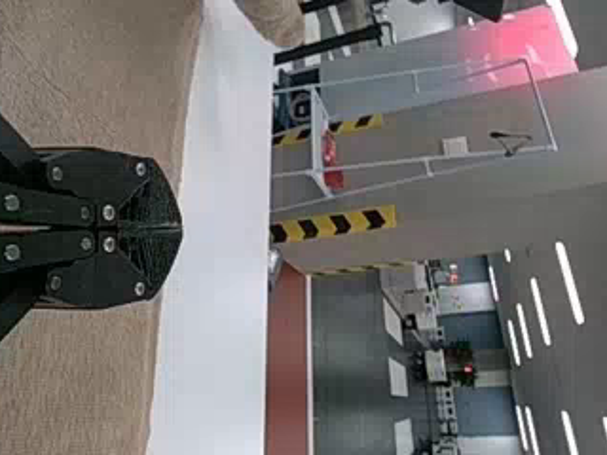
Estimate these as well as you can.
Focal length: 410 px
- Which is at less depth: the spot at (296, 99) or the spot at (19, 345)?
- The spot at (19, 345).
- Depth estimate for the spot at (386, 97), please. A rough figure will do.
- 2.5 meters.
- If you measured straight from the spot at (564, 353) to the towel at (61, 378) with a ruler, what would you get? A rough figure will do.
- 8.0 meters.
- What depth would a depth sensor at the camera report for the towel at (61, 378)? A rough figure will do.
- 0.2 meters.
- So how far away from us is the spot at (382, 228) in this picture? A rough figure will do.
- 2.2 meters.
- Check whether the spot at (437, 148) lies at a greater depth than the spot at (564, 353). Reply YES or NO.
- NO.
